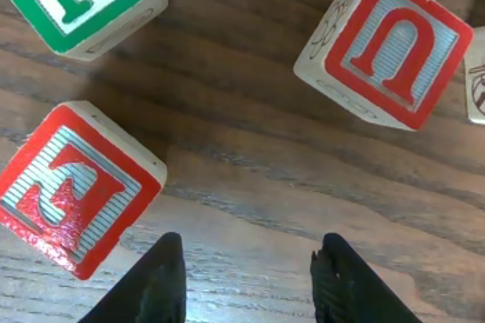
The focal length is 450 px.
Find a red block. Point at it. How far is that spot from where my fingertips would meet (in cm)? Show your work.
Where the fingertips would meet: at (242, 259), depth ≈ 9.5 cm
Red block: at (72, 204), depth ≈ 9.9 cm
Forward = object depth − fingertip depth = 9.9 − 9.5 = 0.4 cm
Right of the fingertips ≈ -3.8 cm
Down from the fingertips ≈ -1.1 cm
Total distance = √(forward² + right² + down²) = √(0.4² + (-3.8)² + (-1.1)²) = 4.0 cm
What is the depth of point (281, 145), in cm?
13.6
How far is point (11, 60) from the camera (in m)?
0.125
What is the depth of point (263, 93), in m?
0.134
